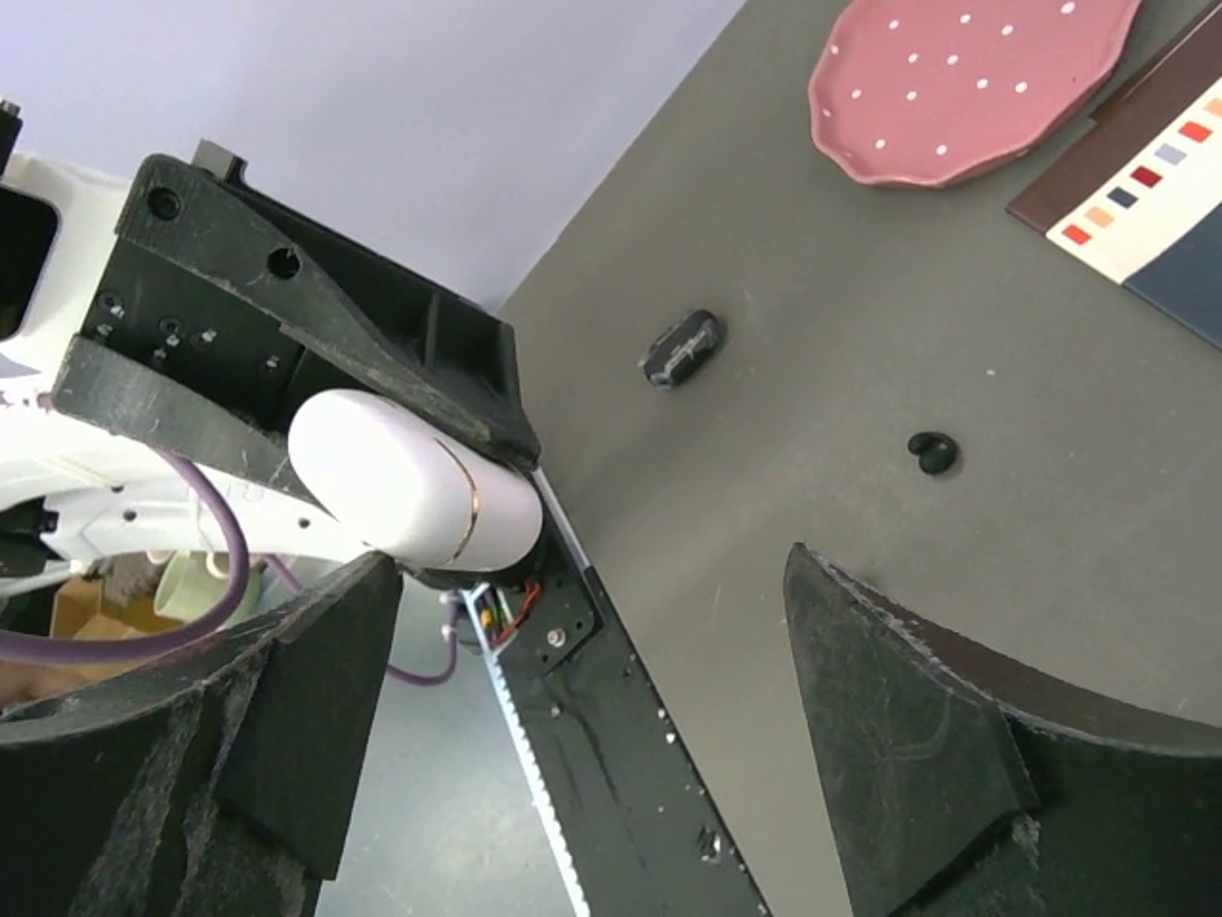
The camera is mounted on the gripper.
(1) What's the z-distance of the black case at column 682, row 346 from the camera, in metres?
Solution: 0.539
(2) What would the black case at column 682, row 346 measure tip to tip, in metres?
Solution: 0.067
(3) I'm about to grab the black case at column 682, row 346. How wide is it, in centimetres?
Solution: 3.7
